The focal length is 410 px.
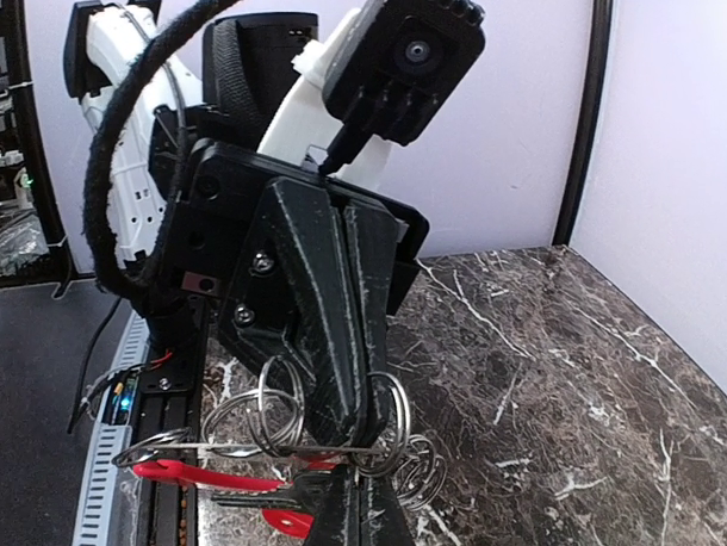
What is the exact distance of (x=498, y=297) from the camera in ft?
2.070

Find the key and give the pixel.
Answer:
(290, 522)

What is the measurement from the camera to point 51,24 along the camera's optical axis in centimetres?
40.7

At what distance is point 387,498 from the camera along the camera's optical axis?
0.243 feet

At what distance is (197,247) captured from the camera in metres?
0.137

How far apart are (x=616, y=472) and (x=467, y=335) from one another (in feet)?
0.892

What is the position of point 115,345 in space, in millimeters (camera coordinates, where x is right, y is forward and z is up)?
(-344, 489, -100)

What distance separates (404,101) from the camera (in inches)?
4.69

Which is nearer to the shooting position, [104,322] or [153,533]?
[153,533]

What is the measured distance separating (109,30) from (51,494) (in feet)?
1.492

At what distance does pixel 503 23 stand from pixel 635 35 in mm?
257

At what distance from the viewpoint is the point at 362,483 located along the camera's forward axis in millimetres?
83

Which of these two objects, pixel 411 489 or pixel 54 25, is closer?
pixel 411 489

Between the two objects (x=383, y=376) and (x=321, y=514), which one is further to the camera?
(x=383, y=376)

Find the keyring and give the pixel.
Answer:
[165, 446]

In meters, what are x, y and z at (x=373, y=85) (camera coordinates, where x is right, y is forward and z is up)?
(0.003, 0.115, 0.057)

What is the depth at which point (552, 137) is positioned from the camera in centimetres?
72.9

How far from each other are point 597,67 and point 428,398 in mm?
691

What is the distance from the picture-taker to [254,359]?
127 millimetres
